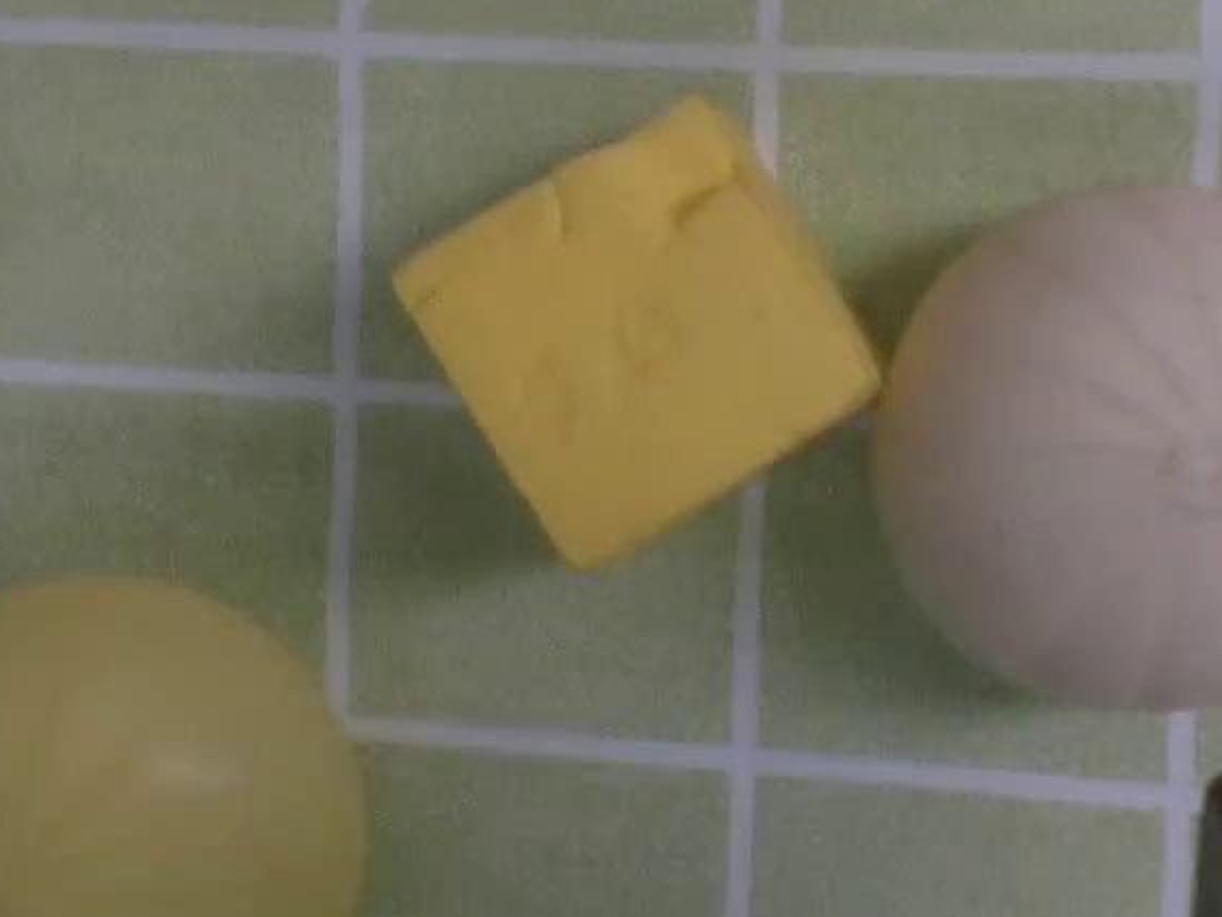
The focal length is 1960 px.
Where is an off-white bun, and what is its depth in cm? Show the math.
Location: (1147, 458)
Endpoints: (1097, 704), (1194, 190)
Size in pixels = sqrt((1194 - 1097)^2 + (704 - 190)^2) = 523 px
True size: about 5.0 cm
Distance from the camera = focal length * true size / size in pixels = 1960 * 5.0 / 523 = 18.7 cm
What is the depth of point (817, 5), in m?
0.219
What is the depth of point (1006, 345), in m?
0.182
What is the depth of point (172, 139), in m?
0.231
